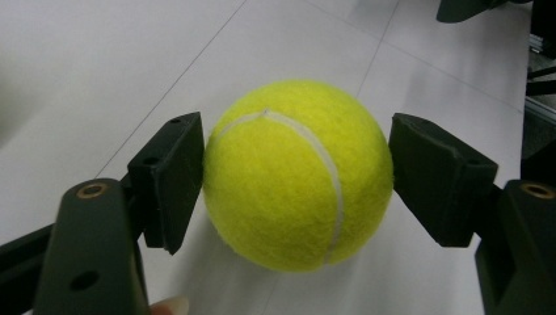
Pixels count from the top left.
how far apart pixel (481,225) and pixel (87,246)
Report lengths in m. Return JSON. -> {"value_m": 0.095}
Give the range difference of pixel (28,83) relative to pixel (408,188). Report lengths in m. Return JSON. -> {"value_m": 0.038}
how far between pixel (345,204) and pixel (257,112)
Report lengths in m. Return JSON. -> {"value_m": 0.039}
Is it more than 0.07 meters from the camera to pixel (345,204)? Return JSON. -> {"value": true}
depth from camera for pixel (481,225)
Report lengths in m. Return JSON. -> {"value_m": 0.076}
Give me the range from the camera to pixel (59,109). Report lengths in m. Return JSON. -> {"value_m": 0.132}
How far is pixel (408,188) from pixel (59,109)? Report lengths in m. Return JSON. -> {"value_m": 0.155}
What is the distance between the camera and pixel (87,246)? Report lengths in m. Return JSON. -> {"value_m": 0.054}
